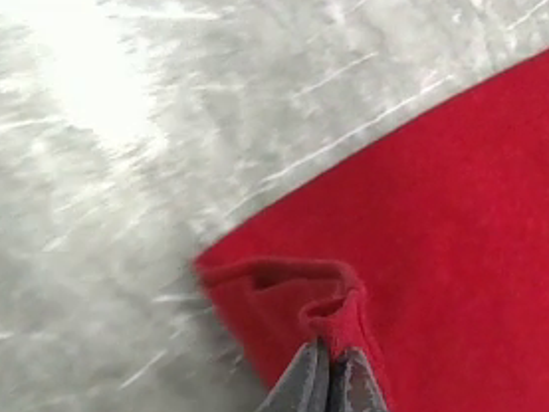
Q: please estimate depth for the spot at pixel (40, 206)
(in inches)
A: 10.6
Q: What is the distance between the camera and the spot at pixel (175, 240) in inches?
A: 11.2
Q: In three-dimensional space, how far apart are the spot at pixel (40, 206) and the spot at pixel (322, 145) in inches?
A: 4.0
